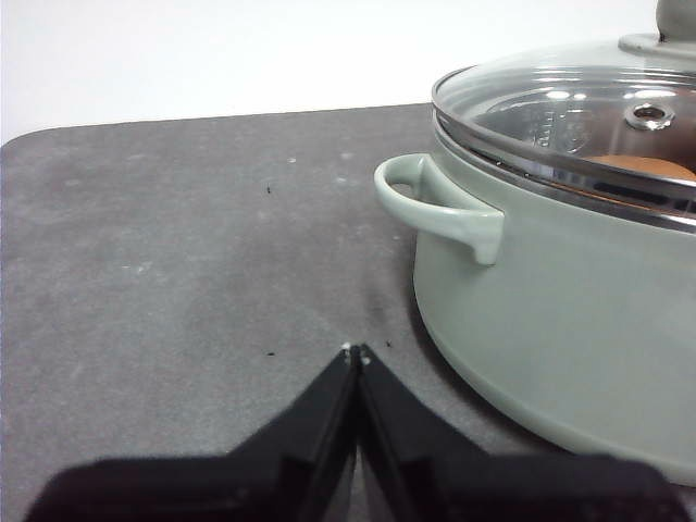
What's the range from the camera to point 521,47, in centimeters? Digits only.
74.5

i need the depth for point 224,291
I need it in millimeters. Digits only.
357

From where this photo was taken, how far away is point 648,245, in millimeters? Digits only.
162

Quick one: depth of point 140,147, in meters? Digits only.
0.621

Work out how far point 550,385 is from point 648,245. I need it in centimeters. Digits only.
7.7

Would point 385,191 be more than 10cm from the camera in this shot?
yes

